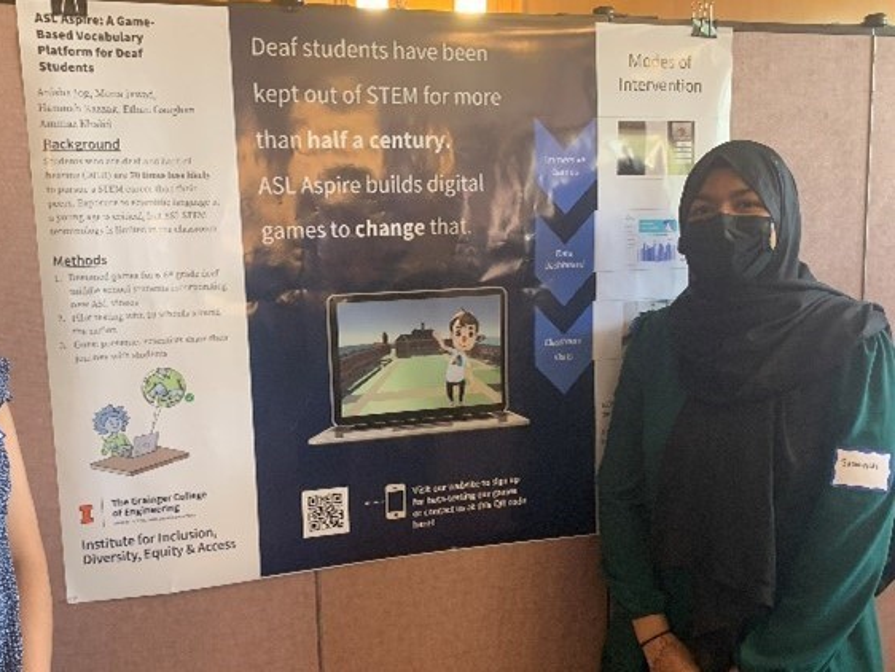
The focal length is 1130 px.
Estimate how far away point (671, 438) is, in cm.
173.9
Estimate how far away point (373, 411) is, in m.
1.81
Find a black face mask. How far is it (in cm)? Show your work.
Location: (726, 247)
Edge pixels: (679, 250), (771, 238)
Apparent size = sqrt((771 - 679)^2 + (250 - 238)^2) = 93 px
Physical size: about 13.8 cm
Depth = focal length * physical size / apparent size = 1130 * 13.8 / 93 = 167.7 cm
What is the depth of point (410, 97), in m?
1.78
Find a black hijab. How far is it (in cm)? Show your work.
Location: (749, 408)
Edge pixels: (725, 637), (777, 160)
Apparent size = sqrt((777 - 725)^2 + (637 - 160)^2) = 480 px
Physical size: about 70.6 cm
Depth = focal length * physical size / apparent size = 1130 * 70.6 / 480 = 166.2 cm
